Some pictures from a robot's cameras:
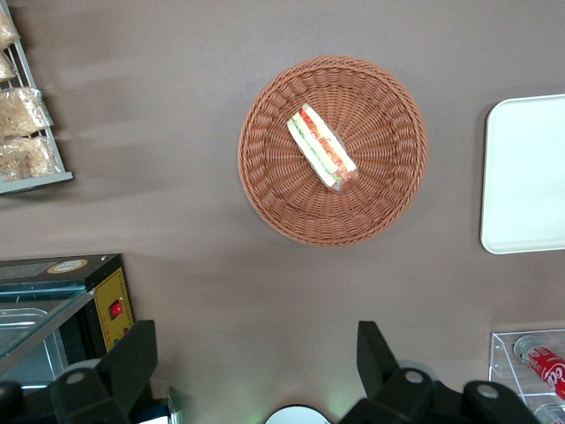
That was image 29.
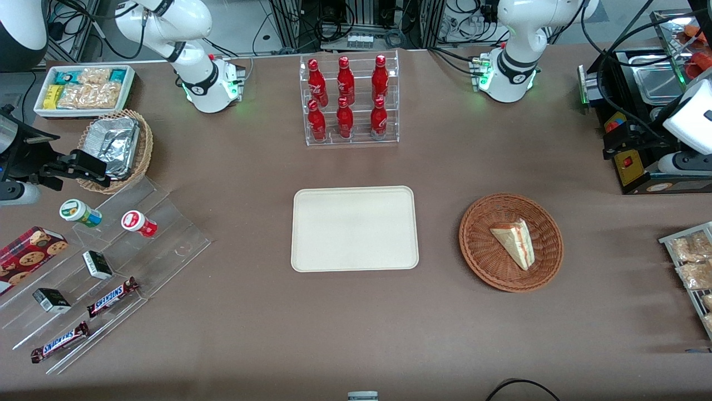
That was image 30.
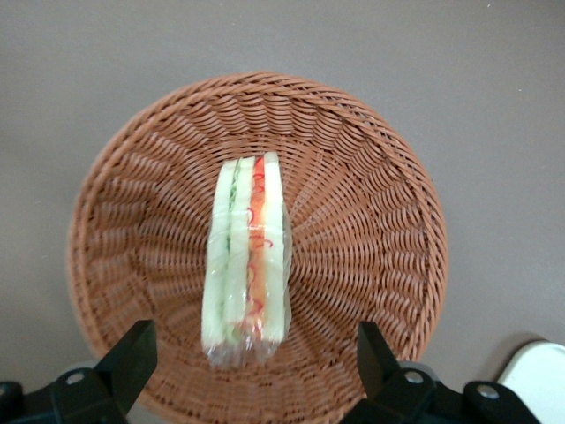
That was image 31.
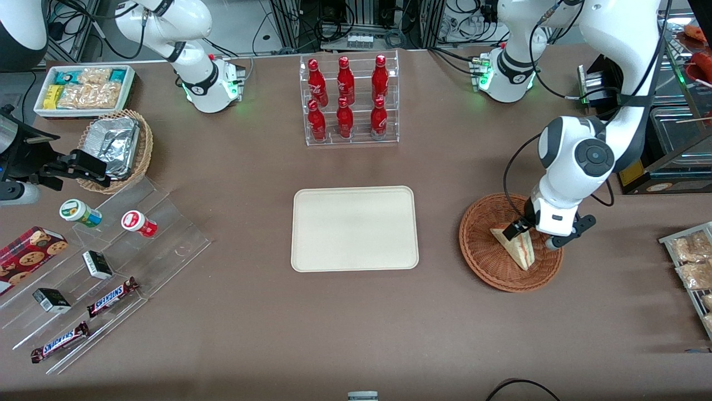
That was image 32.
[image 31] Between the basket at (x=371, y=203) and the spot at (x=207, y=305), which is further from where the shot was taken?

the basket at (x=371, y=203)

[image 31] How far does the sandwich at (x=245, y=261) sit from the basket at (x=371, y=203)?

about 14.6 centimetres

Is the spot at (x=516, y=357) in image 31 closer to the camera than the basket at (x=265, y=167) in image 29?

yes

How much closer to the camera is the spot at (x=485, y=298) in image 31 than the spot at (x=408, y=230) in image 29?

28.7 centimetres

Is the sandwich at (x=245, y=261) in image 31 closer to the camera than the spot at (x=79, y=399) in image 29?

no

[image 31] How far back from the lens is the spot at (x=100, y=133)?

about 30.3 centimetres

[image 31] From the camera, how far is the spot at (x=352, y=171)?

about 30.1 centimetres

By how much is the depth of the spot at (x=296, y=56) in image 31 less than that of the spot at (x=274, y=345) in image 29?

38.0 centimetres

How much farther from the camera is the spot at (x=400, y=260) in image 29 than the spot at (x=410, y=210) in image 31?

35.9 centimetres

